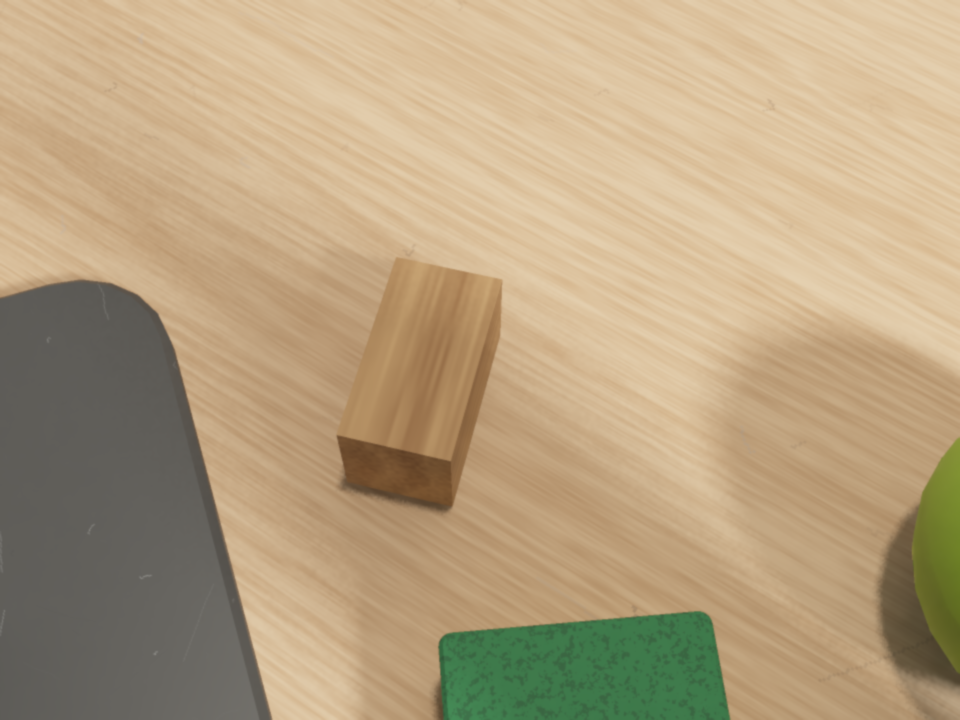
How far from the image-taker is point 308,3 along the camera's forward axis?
37.2cm

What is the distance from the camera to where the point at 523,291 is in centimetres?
32.3

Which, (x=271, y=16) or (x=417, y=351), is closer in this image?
(x=417, y=351)

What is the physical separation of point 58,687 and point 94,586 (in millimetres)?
23

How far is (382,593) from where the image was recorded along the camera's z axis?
28.4 centimetres

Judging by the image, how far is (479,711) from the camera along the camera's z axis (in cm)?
24.3

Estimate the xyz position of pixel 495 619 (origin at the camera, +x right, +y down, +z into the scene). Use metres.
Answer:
(0.004, 0.059, 0.281)

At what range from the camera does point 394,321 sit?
28.8 centimetres

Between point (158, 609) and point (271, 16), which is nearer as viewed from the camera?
point (158, 609)

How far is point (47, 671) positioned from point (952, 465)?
0.194 metres

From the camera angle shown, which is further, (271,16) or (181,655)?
(271,16)

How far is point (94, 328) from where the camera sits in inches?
12.04

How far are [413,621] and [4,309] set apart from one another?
12.9 cm

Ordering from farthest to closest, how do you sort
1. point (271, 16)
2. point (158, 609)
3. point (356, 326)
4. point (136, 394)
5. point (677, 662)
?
point (271, 16)
point (356, 326)
point (136, 394)
point (158, 609)
point (677, 662)

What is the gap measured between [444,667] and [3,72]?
22.4 centimetres

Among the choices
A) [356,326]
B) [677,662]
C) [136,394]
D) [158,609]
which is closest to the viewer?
[677,662]

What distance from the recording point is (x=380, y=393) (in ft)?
0.914

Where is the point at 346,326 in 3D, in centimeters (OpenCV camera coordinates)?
(-3.4, -0.9, 31.8)

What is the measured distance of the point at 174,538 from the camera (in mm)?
280

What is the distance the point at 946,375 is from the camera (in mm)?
311

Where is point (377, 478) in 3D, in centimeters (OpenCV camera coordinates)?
(-2.4, 2.8, 29.0)

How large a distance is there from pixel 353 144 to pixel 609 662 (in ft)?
0.549

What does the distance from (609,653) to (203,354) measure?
131 mm
